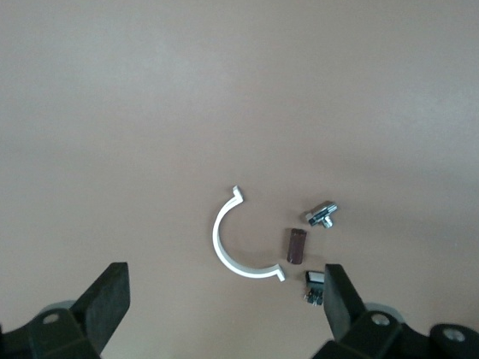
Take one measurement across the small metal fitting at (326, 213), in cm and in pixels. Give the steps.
Physical span ≈ 5.9 cm
Edge pixels: (310, 225), (337, 207)
Span in pixels = √((337 − 310)² + (225 − 207)²) = 32 px
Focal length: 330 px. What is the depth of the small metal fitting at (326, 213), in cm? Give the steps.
Distance from the camera = focal length × physical span / span in pixels = 330 × 5.9 / 32 = 60.8 cm
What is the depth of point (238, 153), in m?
0.61
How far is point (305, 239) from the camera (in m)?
0.63
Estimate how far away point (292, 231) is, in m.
0.62
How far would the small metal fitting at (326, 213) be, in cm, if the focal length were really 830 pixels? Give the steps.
Distance from the camera = focal length × physical span / span in pixels = 830 × 5.9 / 32 = 153.0 cm
